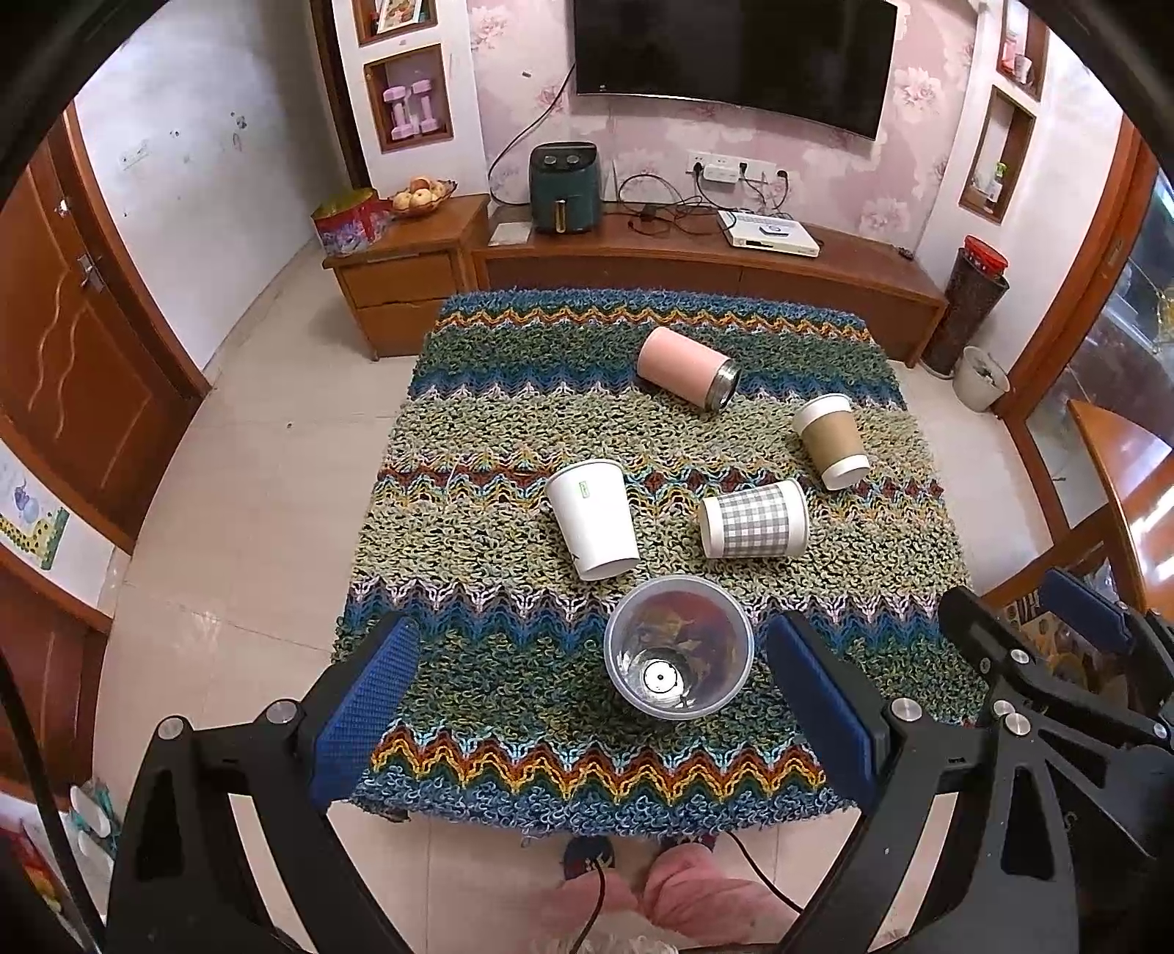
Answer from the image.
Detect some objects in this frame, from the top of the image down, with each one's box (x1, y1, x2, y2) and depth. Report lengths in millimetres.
- dark green air fryer: [529, 142, 601, 234]; 1116 mm
- white power strip: [685, 152, 781, 185]; 1275 mm
- fruit basket: [390, 177, 457, 218]; 1154 mm
- white router box: [718, 211, 820, 258]; 1252 mm
- pink thermos bottle: [637, 327, 740, 410]; 460 mm
- brown and white cup: [793, 394, 870, 491]; 407 mm
- white paper cup: [546, 459, 639, 581]; 362 mm
- gray checkered paper cup: [699, 479, 809, 559]; 348 mm
- clear plastic cup: [604, 575, 754, 721]; 352 mm

